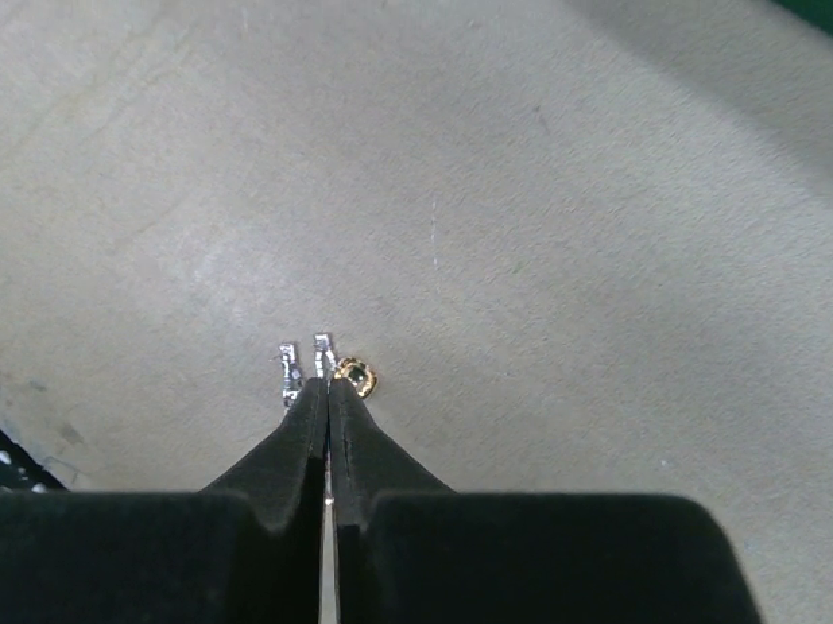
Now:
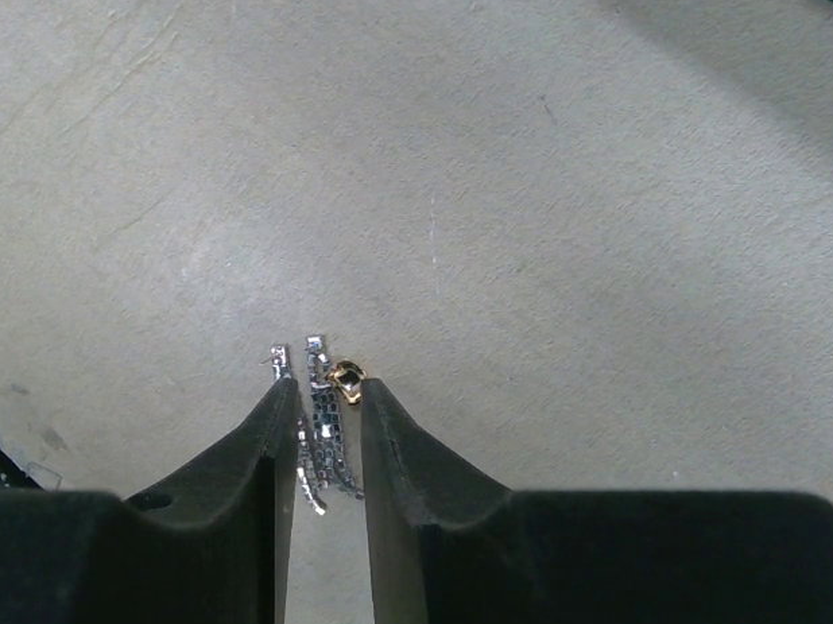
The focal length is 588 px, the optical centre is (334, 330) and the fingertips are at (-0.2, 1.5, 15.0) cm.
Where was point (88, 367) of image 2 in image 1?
[104, 364]
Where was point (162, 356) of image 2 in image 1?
[175, 354]
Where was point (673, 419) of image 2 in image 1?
[661, 411]
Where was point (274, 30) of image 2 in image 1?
[283, 45]
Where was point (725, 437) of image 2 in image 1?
[710, 427]
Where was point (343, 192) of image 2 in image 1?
[348, 197]
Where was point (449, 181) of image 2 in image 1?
[449, 186]
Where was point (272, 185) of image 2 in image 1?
[282, 190]
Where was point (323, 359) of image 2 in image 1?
[330, 356]
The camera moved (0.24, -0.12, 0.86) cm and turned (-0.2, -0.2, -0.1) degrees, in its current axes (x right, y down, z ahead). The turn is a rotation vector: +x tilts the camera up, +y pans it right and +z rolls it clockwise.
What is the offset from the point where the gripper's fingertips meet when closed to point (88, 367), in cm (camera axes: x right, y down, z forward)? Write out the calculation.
Same point in image 1: (104, 364)
Lens distortion: small
Corrected for the turn = (104, 364) rotated by (0.2, 0.2, 0.1) degrees = (106, 361)
Disparity in x = 106 - 88 = 18 px
Pixels from centre = 106 - 334 = -228 px
Depth = (focal length · move right - pixels from centre · move ahead) / disparity = (588 · 0.24 - (-228) · 0.86) / 18 = (141.12 - (-196.08)) / 18 = 337.2 / 18 = 18.7 cm
Right of the camera = (x - centre x) · depth / focal length = (88 - 334) · 18.7 / 588 = -7.8 cm
Down from the camera = (y - centre y) · depth / focal length = (367 - 330) · 18.7 / 588 = 1.2 cm
From the fingertips = (right, down, depth) - fingertips = (-7.8, 1.2, 18.7) - (-0.2, 1.5, 15.0) = (-7.6, -0.3, 3.7) cm
Between the fingers? no
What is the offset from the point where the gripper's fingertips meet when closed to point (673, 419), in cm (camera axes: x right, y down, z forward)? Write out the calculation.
Same point in image 1: (661, 411)
Lens distortion: small
Corrected for the turn = (661, 411) rotated by (0.2, 0.2, 0.1) degrees = (663, 410)
Disparity in x = 663 - 673 = -10 px
Pixels from centre = 663 - 334 = 329 px
Depth = (focal length · move right - pixels from centre · move ahead) / disparity = (588 · 0.24 - 329 · 0.86) / (-10) = (141.12 - 282.94) / (-10) = -141.82 / (-10) = 14.2 cm
Right of the camera = (x - centre x) · depth / focal length = (673 - 334) · 14.2 / 588 = 8.2 cm
Down from the camera = (y - centre y) · depth / focal length = (419 - 330) · 14.2 / 588 = 2.1 cm
From the fingertips = (right, down, depth) - fingertips = (8.2, 2.1, 14.2) - (-0.2, 1.5, 15.0) = (8.4, 0.6, -0.8) cm
Between the fingers? no
